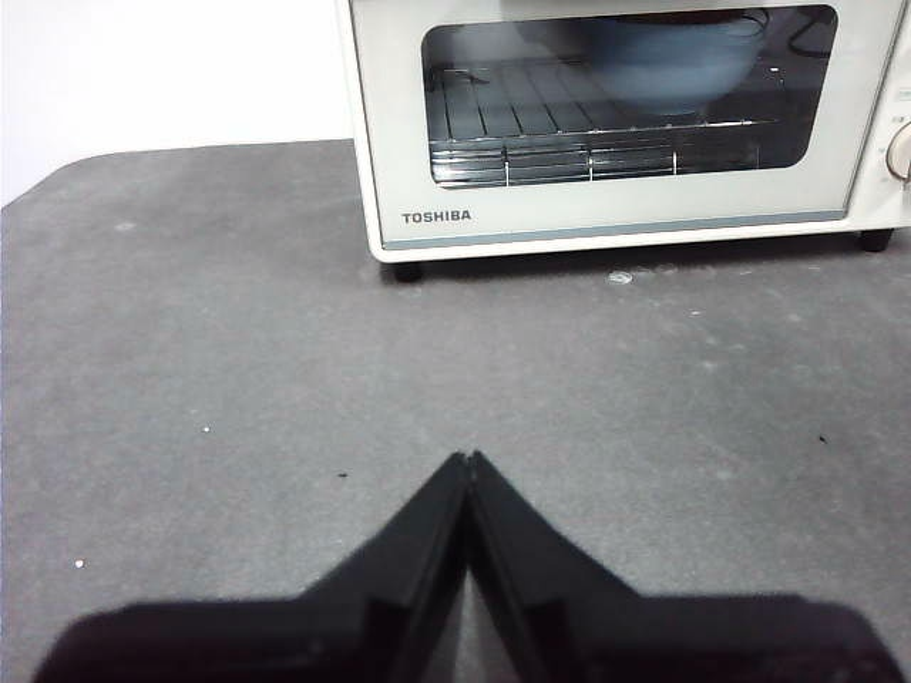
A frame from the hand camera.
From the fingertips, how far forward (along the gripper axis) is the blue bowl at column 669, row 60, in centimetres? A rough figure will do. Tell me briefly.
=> 28 cm forward.
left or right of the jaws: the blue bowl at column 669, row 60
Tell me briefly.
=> From what I can see, right.
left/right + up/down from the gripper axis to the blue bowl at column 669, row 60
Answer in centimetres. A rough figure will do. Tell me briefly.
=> Go 11 cm right and 9 cm up.
